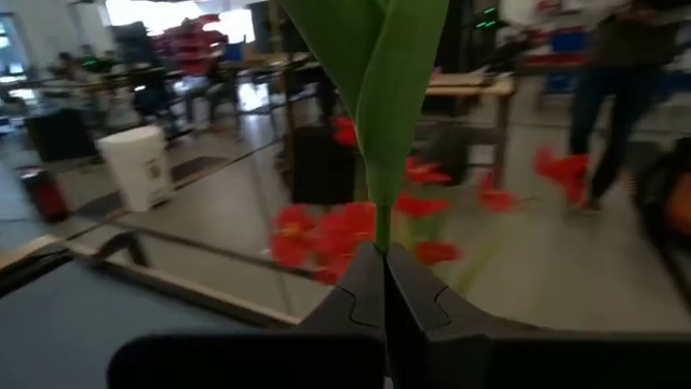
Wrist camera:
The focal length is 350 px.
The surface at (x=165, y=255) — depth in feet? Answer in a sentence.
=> From where the picture was taken, the surface at (x=165, y=255) is about 7.6 feet away.
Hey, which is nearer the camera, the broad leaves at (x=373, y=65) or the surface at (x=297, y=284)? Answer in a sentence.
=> Comparing the broad leaves at (x=373, y=65) with the surface at (x=297, y=284), the nearer to the camera is the broad leaves at (x=373, y=65).
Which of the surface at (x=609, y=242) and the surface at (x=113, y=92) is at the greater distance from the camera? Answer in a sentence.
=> Depth comparison of the surface at (x=609, y=242) and the surface at (x=113, y=92): the farther is the surface at (x=113, y=92).
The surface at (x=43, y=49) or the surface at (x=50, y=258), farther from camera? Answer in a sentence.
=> Out of the surface at (x=43, y=49) and the surface at (x=50, y=258), the one further from the camera is the surface at (x=43, y=49).
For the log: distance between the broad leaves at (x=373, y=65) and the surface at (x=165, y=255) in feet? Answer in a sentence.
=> Going straight from the broad leaves at (x=373, y=65) to the surface at (x=165, y=255) covers 8.4 feet.
